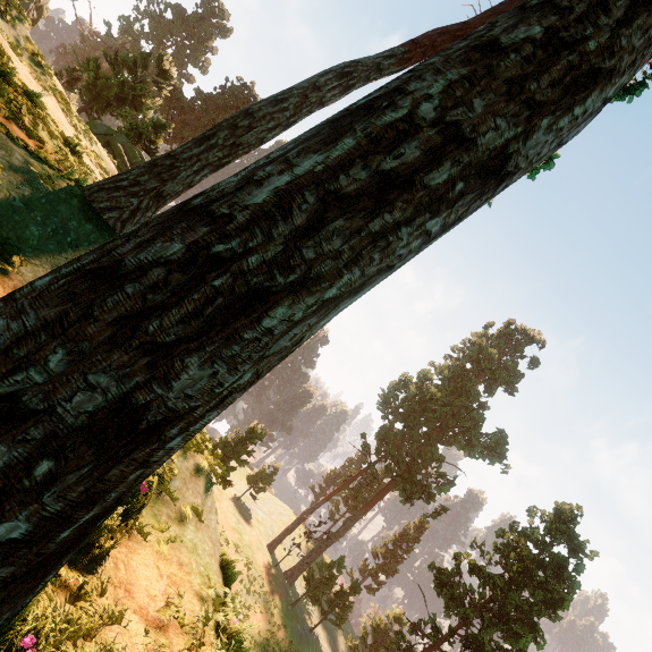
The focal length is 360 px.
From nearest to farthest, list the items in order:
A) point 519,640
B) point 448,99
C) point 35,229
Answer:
point 448,99, point 35,229, point 519,640

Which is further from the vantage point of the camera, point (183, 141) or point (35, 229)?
point (183, 141)

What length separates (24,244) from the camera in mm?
5274

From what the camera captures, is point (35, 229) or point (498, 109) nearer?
point (498, 109)

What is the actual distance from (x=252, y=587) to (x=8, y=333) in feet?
120

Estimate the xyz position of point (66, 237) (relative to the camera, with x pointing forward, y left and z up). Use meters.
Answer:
(5.89, 4.14, 1.41)

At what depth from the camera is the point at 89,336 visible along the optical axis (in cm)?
157

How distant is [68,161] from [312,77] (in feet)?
22.0

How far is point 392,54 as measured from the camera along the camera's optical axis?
28.4 feet

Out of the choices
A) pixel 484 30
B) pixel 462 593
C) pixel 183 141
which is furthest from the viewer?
pixel 183 141

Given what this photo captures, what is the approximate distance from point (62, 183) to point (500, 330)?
4979 centimetres

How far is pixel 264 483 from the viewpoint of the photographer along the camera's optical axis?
4245cm

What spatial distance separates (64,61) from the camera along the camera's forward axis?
6231cm

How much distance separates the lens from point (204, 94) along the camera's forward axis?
48.0 m

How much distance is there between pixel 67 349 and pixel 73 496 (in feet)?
2.16

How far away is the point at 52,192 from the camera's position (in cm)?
598

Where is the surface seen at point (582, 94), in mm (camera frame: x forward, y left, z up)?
(2316, -1657, 1495)

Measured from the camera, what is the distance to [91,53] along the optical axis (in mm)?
63589

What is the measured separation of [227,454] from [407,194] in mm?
35127

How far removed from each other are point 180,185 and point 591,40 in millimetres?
6697

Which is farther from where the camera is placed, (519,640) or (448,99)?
(519,640)

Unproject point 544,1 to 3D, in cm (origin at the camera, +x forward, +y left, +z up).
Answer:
(228, -139, 206)

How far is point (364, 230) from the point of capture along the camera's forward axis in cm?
194
